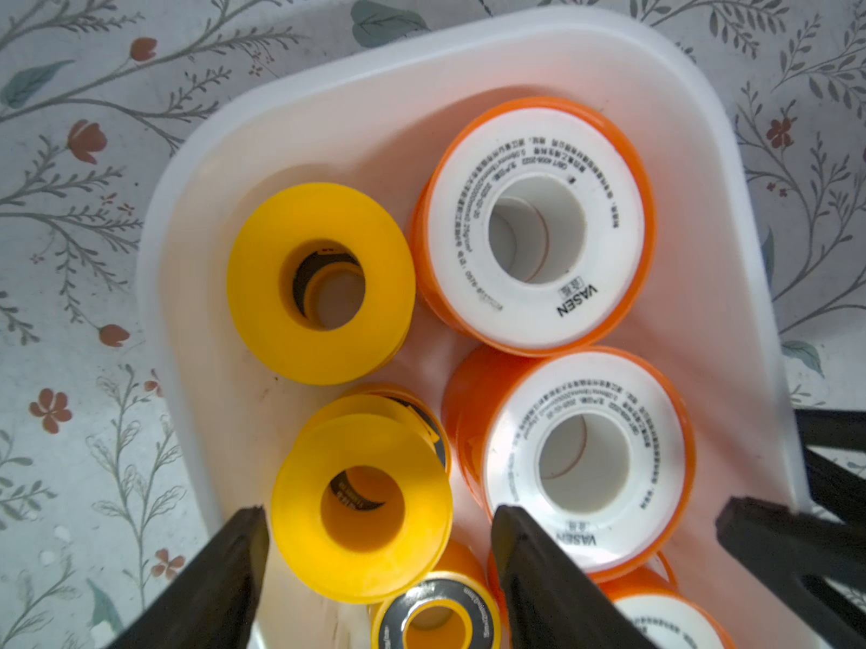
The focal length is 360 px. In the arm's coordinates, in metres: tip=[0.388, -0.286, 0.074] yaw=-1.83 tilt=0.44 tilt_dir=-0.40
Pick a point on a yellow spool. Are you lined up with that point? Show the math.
Yellow spool: at (362, 567)
Going straight down, the gripper lands at: (386, 490)
Offset right in the picture ≈ -0.008 m
Offset up in the picture ≈ -0.018 m
Picture right, in the arm's axes = (cos(yaw), sin(yaw)) = (cos(-1.83), sin(-1.83)) = (-0.256, -0.967)
Picture up, in the arm's axes = (-sin(yaw), cos(yaw)) = (0.967, -0.256)
Move = offset right * picture right + offset up * picture up = -0.008 * (-0.256, -0.967) + (-0.018) * (0.967, -0.256) = (-0.015, 0.012) m
Goal = tip + move = (0.388, -0.286) + (-0.015, 0.012) = (0.373, -0.274) m
Length of the move = sqrt((-0.015)^2 + 0.012^2) = 0.019 m
Lined up (within 0.02 m)? 0.019 < 0.02, so yes
